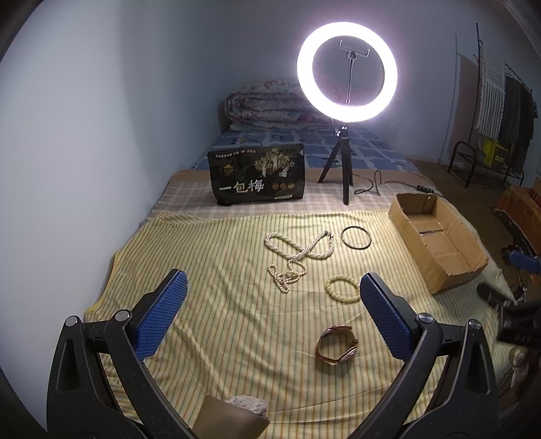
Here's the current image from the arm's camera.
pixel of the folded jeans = not in this picture
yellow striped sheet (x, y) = <210, 270>
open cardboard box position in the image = <436, 236>
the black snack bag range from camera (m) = 0.512
